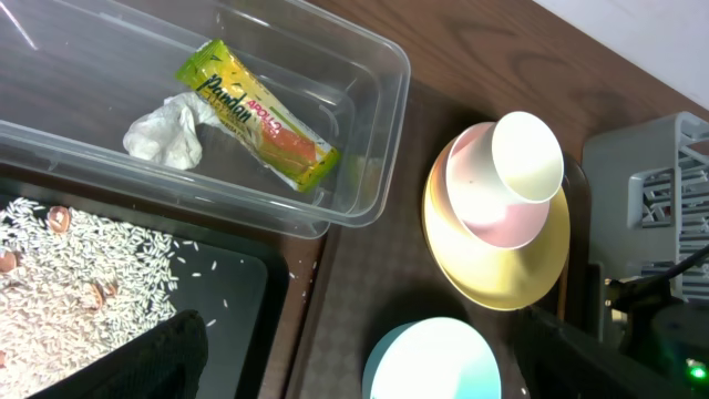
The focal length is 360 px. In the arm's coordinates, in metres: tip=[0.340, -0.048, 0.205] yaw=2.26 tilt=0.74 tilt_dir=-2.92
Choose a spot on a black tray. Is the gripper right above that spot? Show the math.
Black tray: at (247, 282)
Going straight down, the gripper lands at: (254, 288)
Offset right in the image: about -0.006 m
Offset up in the image: about 0.005 m
Image right, in the arm's axes = (cos(yaw), sin(yaw)) = (cos(2.26), sin(2.26)) = (-0.636, 0.772)
Image up, in the arm's axes = (-sin(yaw), cos(yaw)) = (-0.772, -0.636)
Move = offset right * image right + offset up * image up = -0.006 * (-0.636, 0.772) + 0.005 * (-0.772, -0.636) = (0.000, -0.008) m
Goal = tip + move = (0.340, -0.048) + (0.000, -0.008) = (0.340, -0.056) m
Length of the move = sqrt(0.000^2 + (-0.008)^2) = 0.008 m
Lined up (within 0.02 m)? 0.008 < 0.02, so yes
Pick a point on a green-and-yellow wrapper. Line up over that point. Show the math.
Green-and-yellow wrapper: at (281, 142)
Going straight down, the gripper lands at: (254, 288)
Offset right in the image: about 0.012 m
Offset up in the image: about 0.118 m
Image right, in the arm's axes = (cos(yaw), sin(yaw)) = (cos(2.26), sin(2.26)) = (-0.636, 0.772)
Image up, in the arm's axes = (-sin(yaw), cos(yaw)) = (-0.772, -0.636)
Move = offset right * image right + offset up * image up = 0.012 * (-0.636, 0.772) + 0.118 * (-0.772, -0.636) = (-0.099, -0.066) m
Goal = tip + move = (0.340, -0.048) + (-0.099, -0.066) = (0.241, -0.114) m
Length of the move = sqrt((-0.099)^2 + (-0.066)^2) = 0.119 m
Lined up before the move (within 0.02 m)? 0.119 >= 0.02, so no
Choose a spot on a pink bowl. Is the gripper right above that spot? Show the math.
Pink bowl: at (505, 225)
Going straight down, the gripper lands at: (254, 288)
Offset right in the image: about 0.234 m
Offset up in the image: about 0.061 m
Image right, in the arm's axes = (cos(yaw), sin(yaw)) = (cos(2.26), sin(2.26)) = (-0.636, 0.772)
Image up, in the arm's axes = (-sin(yaw), cos(yaw)) = (-0.772, -0.636)
Move = offset right * image right + offset up * image up = 0.234 * (-0.636, 0.772) + 0.061 * (-0.772, -0.636) = (-0.196, 0.142) m
Goal = tip + move = (0.340, -0.048) + (-0.196, 0.142) = (0.144, 0.094) m
Length of the move = sqrt((-0.196)^2 + 0.142^2) = 0.242 m
Lined up (within 0.02 m)? 0.242 >= 0.02, so no
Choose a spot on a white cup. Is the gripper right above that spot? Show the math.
White cup: at (507, 165)
Going straight down, the gripper lands at: (254, 288)
Offset right in the image: about 0.186 m
Offset up in the image: about 0.102 m
Image right, in the arm's axes = (cos(yaw), sin(yaw)) = (cos(2.26), sin(2.26)) = (-0.636, 0.772)
Image up, in the arm's axes = (-sin(yaw), cos(yaw)) = (-0.772, -0.636)
Move = offset right * image right + offset up * image up = 0.186 * (-0.636, 0.772) + 0.102 * (-0.772, -0.636) = (-0.197, 0.079) m
Goal = tip + move = (0.340, -0.048) + (-0.197, 0.079) = (0.143, 0.031) m
Length of the move = sqrt((-0.197)^2 + 0.079^2) = 0.212 m
Lined up (within 0.02 m)? 0.212 >= 0.02, so no
